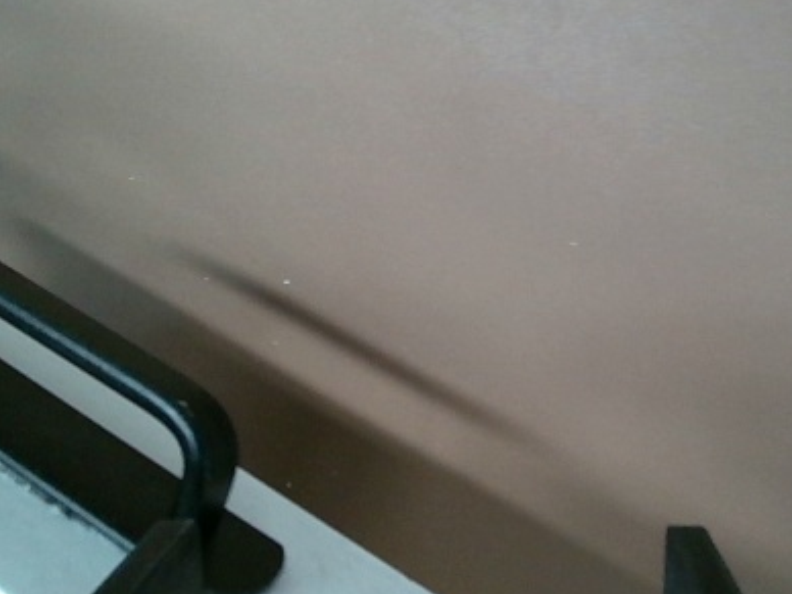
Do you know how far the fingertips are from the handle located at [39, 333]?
11.1 cm
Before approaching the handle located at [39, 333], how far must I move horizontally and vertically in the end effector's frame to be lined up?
10.0 cm left, 3.7 cm up
